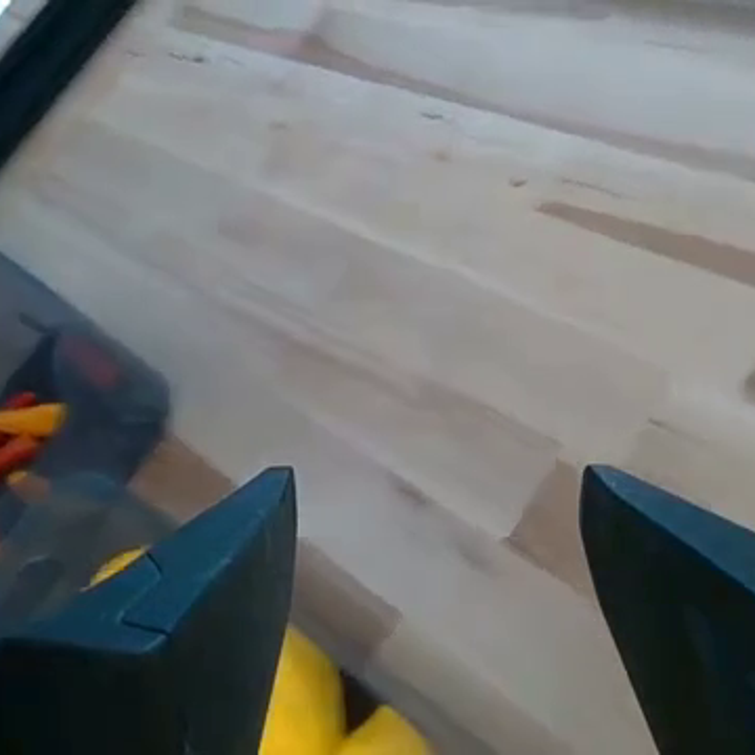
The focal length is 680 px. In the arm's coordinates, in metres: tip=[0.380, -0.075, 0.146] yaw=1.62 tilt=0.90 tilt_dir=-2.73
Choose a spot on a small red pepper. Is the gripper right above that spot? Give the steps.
Small red pepper: pixel (19, 449)
Where the gripper would land: (596, 615)
Gap right in the image ~ -0.282 m
Gap up in the image ~ 0.093 m
Image right, in the arm's axes = (cos(yaw), sin(yaw)) = (cos(1.62), sin(1.62)) = (-0.049, 0.999)
Image up, in the arm's axes = (-sin(yaw), cos(yaw)) = (-0.999, -0.049)
Move = gap right * image right + gap up * image up = -0.282 * (-0.049, 0.999) + 0.093 * (-0.999, -0.049) = (-0.079, -0.286) m
New position = tip + move = (0.380, -0.075) + (-0.079, -0.286) = (0.301, -0.361) m
Distance to move = sqrt((-0.079)**2 + (-0.286)**2) = 0.297 m
Lined up (within 0.02 m)? 0.297 >= 0.02, so no
